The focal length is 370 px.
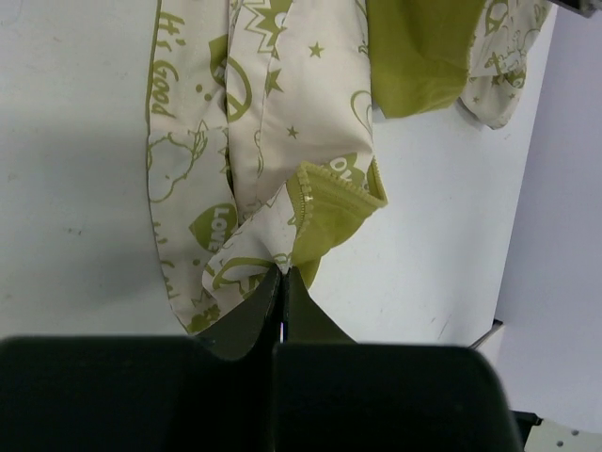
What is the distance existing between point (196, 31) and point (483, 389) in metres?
0.18

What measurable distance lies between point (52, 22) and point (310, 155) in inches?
4.52

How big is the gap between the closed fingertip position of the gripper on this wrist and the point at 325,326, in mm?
64

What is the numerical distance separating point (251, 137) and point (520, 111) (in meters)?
0.52

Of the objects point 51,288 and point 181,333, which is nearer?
point 51,288

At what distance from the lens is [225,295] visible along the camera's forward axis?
159 millimetres

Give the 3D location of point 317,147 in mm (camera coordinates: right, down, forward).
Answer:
(9, -39, 177)

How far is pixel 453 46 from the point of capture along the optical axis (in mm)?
213

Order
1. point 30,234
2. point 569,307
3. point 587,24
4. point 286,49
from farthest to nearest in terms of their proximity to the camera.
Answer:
point 569,307 → point 587,24 → point 286,49 → point 30,234

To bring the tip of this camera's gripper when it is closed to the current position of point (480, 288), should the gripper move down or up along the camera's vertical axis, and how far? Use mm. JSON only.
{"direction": "down", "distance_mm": 78}

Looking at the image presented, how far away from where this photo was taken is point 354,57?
180mm

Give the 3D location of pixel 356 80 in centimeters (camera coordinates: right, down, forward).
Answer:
(2.8, -7.2, 17.9)

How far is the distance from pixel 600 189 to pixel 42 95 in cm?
71.7

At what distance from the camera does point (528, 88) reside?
0.54 m

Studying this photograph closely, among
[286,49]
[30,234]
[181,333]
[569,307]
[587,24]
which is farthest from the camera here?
[569,307]

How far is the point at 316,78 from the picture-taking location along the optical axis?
0.17 m

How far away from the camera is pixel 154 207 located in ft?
0.58

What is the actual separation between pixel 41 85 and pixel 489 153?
1.625ft

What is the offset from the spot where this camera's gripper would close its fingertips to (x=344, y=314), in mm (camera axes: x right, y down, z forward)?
(45, 57, 169)

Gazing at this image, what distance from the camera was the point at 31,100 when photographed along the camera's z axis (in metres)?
0.14

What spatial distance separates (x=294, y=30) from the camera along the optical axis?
0.17 meters

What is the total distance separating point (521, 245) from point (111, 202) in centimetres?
70.0

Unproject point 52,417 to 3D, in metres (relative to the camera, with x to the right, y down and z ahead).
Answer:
(-0.020, 0.015, 0.029)

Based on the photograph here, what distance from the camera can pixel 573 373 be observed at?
0.64 m

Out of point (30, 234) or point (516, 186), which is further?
point (516, 186)

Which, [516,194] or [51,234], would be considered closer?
[51,234]

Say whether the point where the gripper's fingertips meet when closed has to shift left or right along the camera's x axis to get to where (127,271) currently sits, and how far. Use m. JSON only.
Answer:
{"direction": "left", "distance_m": 0.077}
